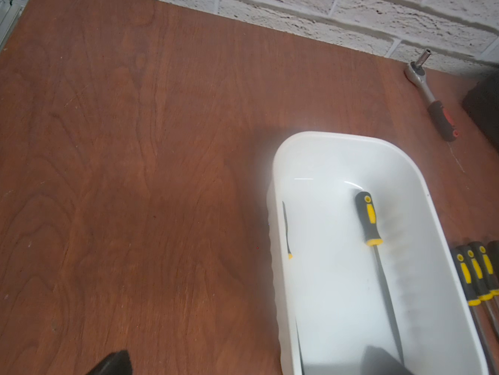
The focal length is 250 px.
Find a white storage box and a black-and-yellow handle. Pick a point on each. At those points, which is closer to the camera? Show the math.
White storage box: pixel (332, 319), depth ≈ 25.5 cm
Black-and-yellow handle: pixel (364, 202), depth ≈ 30.1 cm
Comparison: 25.5 < 30.1
Answer: white storage box
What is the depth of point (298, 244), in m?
0.277
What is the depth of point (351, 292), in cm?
26.9
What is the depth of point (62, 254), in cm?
22.9
